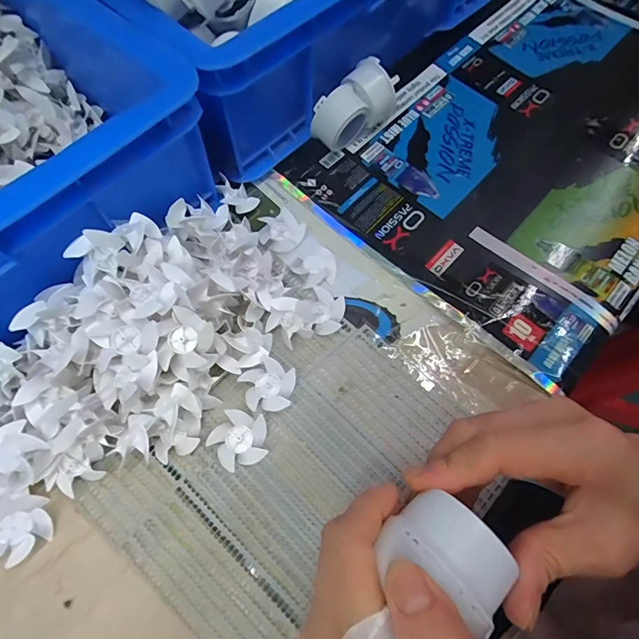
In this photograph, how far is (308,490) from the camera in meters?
0.271

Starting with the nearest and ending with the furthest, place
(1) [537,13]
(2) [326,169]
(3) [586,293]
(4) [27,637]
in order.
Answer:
(4) [27,637]
(3) [586,293]
(2) [326,169]
(1) [537,13]

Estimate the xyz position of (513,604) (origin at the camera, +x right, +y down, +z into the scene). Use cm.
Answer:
(7.7, 11.4, 15.9)

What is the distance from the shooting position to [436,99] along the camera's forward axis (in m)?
0.412

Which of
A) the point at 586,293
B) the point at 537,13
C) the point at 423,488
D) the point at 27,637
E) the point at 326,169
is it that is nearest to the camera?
the point at 423,488

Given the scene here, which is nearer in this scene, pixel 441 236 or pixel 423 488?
pixel 423 488

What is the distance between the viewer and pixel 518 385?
0.297 meters

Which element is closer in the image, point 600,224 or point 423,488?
point 423,488

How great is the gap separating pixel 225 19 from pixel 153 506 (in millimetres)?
350

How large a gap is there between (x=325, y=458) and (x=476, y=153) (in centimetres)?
32.0

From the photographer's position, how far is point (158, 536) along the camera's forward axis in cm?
25.8

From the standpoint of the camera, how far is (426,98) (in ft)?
1.344

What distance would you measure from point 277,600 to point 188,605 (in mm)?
56

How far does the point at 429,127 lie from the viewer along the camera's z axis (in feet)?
1.311

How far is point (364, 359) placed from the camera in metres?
0.309

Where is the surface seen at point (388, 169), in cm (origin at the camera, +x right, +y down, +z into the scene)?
(6.6, -14.3, 37.8)

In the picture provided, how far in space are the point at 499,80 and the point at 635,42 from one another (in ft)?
0.626

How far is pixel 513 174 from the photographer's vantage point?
1.248 ft

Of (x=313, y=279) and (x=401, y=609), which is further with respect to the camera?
(x=313, y=279)

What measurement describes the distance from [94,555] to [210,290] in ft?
0.611

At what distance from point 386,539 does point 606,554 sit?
0.303 ft

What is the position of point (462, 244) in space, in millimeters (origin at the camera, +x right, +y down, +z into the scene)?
(125, -65, 347)

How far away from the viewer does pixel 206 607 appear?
9.65 inches
